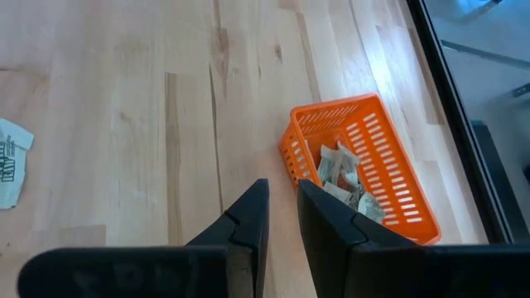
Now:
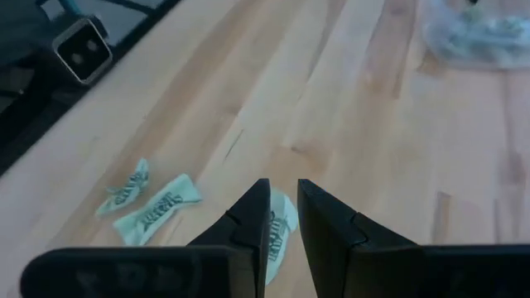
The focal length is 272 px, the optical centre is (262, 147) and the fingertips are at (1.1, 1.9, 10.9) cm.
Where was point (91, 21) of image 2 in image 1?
out of view
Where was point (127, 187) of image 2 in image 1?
out of view
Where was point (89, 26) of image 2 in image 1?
out of view
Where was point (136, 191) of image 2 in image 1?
out of view
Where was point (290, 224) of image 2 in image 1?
[21, 144]
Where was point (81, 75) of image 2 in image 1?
out of view
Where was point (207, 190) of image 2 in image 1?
out of view
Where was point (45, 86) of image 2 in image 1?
out of view
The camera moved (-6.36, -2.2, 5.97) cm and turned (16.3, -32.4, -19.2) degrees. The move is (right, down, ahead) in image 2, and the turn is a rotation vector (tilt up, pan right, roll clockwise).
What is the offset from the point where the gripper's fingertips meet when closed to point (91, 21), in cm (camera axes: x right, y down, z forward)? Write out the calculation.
In image 1: out of view, so can't triangulate
Estimated depth ~ 23.4 cm
Right of the camera ~ -15.0 cm
Down from the camera ~ -11.1 cm
Offset = (right, down, depth) - fingertips = (-15.0, -11.1, 23.4) - (1.1, 1.9, 10.9) = (-16.1, -13.0, 12.5) cm
Would the fingertips close on that exact spot? no
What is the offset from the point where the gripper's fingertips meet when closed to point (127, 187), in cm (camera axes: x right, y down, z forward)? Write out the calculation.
In image 1: out of view, so can't triangulate
Estimated depth ~ 19.2 cm
Right of the camera = (x - centre x) * depth / focal length = (127 - 262) * 19.2 / 272 = -9.5 cm
Down from the camera = (y - centre y) * depth / focal length = (187 - 147) * 19.2 / 272 = 2.8 cm
Offset = (right, down, depth) - fingertips = (-9.5, 2.8, 19.2) - (1.1, 1.9, 10.9) = (-10.6, 0.9, 8.3) cm
Would the fingertips close on that exact spot? no
